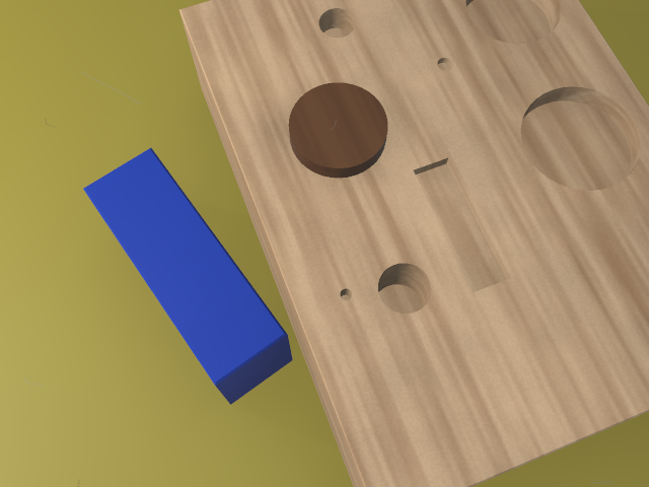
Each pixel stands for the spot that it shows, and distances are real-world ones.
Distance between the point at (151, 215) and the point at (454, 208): 0.112 metres
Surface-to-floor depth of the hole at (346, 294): 0.007 metres
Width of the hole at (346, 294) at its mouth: 0.004 metres
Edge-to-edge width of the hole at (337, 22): 0.014 metres
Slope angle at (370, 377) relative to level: 0 degrees
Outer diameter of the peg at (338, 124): 0.036 metres
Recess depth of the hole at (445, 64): 0.003 metres
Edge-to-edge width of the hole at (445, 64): 0.006 metres
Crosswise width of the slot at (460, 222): 0.014 metres
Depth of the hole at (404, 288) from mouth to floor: 0.023 metres
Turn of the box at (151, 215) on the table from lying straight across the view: 54 degrees
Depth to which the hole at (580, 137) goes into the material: 0.009 metres
